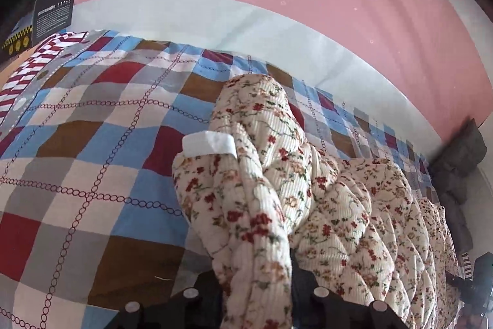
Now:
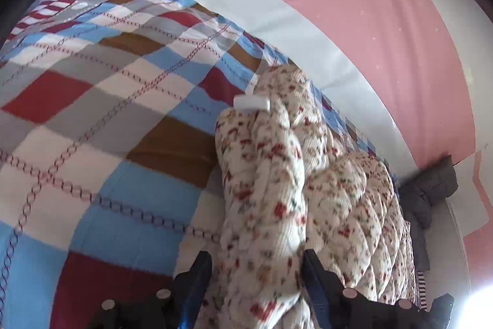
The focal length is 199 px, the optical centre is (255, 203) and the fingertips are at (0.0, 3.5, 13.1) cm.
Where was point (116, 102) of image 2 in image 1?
[63, 237]
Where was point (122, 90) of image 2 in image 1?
[65, 217]
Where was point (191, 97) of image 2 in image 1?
[136, 192]
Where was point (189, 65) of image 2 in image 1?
[133, 137]
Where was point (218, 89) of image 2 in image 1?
[169, 157]
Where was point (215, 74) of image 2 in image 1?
[163, 137]
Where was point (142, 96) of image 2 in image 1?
[84, 217]
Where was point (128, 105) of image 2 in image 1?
[73, 236]
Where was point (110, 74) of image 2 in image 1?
[51, 199]
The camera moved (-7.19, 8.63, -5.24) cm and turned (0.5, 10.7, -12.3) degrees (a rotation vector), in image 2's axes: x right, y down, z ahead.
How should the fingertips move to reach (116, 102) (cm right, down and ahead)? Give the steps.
In image 1: (63, 237)
Lens distortion: too large to triangulate
Depth ≈ 13.6 cm
Right of the camera ≈ -13.1 cm
Down from the camera ≈ -9.5 cm
Offset = (right, down, depth) - fingertips = (-13.1, -9.5, 13.6) - (0.0, 3.5, 13.1) = (-13.1, -13.0, 0.5) cm
Would closing now pinch that exact spot? no
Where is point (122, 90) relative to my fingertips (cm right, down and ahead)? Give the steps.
In image 1: (65, 217)
Lens distortion: too large to triangulate
Depth ≈ 14.3 cm
Right of the camera ≈ -13.3 cm
Down from the camera ≈ -11.3 cm
Offset = (right, down, depth) - fingertips = (-13.3, -11.3, 14.3) - (0.0, 3.5, 13.1) = (-13.3, -14.8, 1.2) cm
Would closing now pinch that exact spot? no
